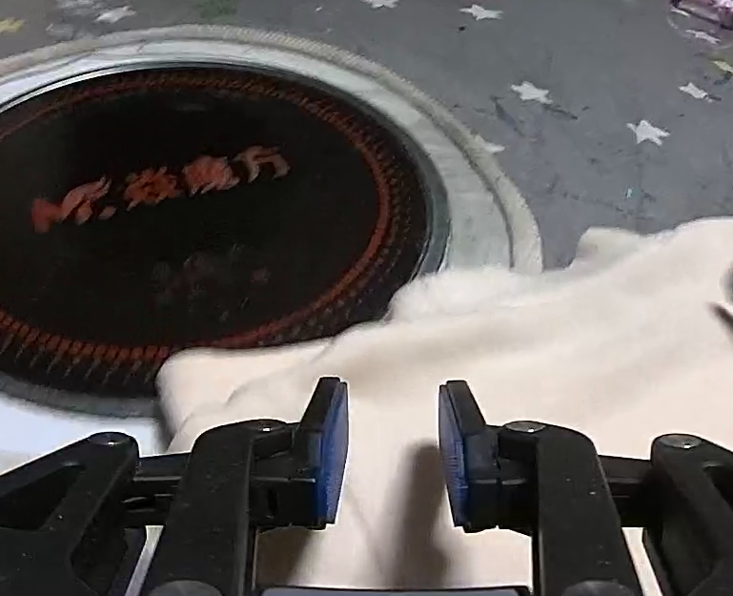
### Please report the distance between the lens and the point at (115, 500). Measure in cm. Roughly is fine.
~9 centimeters.

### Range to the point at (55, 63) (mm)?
~358 millimeters.

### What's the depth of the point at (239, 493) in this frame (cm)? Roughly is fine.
~8 centimeters.

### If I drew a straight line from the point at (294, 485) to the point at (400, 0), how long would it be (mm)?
~429 millimeters.

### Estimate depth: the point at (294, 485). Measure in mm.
~102 millimeters.

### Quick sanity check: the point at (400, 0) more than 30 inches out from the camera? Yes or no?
No.

